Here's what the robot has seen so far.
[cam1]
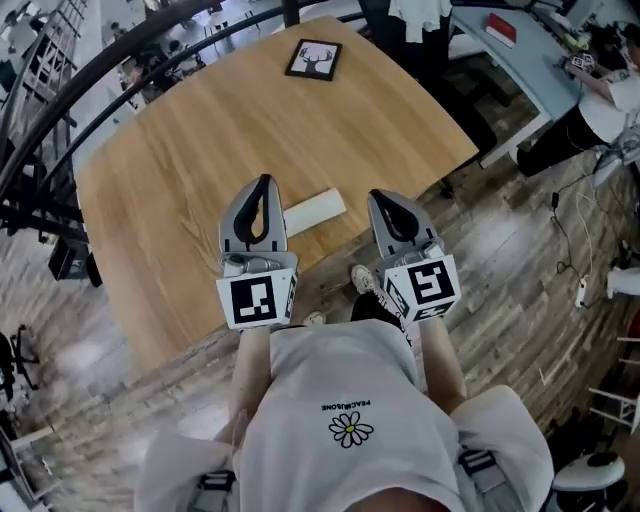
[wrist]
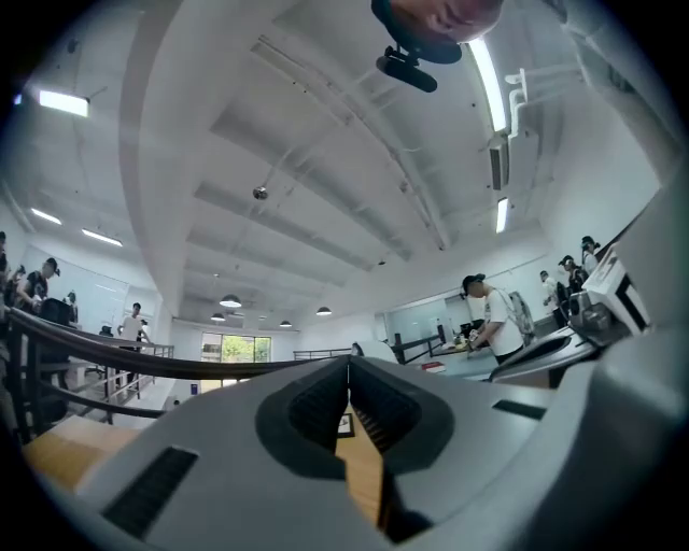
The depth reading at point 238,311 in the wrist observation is 5.61 m.
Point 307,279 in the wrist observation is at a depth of 5.47 m.
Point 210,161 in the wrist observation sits 1.83 m from the camera.
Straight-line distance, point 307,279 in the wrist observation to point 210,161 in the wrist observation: 4.22 m.
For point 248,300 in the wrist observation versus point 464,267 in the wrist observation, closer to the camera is point 464,267 in the wrist observation.
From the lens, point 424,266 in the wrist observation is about 4.51 m away.
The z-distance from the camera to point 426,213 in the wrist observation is 2.92 m.
